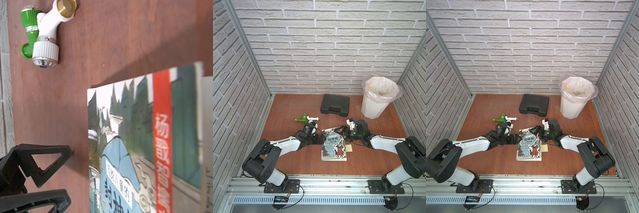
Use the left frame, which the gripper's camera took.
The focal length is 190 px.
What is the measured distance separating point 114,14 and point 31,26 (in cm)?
18.2

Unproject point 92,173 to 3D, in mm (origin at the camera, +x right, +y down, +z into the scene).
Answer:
(-16, 70, 207)

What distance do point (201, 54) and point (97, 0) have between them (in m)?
0.128

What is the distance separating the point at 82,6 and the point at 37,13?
0.117 meters

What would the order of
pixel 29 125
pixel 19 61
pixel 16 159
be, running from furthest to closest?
pixel 19 61 > pixel 29 125 > pixel 16 159

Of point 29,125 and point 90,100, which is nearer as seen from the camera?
point 90,100

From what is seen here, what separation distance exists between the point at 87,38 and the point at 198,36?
12.9 centimetres

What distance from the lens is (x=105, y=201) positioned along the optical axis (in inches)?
6.46

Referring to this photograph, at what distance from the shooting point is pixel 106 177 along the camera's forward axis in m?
0.164

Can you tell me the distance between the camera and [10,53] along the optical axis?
1.865 ft

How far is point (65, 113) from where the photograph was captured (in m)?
0.279

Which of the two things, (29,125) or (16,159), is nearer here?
(16,159)

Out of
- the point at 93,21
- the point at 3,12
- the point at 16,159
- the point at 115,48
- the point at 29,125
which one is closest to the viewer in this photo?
the point at 115,48

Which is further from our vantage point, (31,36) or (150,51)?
(31,36)

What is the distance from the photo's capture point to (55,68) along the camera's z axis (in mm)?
299

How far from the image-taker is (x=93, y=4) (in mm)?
212

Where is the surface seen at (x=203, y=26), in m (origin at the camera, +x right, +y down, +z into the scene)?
(0.057, -0.044, 0.124)

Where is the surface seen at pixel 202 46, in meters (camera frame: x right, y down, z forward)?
(0.057, -0.033, 0.124)

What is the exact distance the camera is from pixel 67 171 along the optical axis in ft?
0.930

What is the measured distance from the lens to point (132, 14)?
16.8 centimetres

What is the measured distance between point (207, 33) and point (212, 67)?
1.9cm

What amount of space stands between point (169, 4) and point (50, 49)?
6.91 inches

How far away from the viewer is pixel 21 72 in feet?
1.547
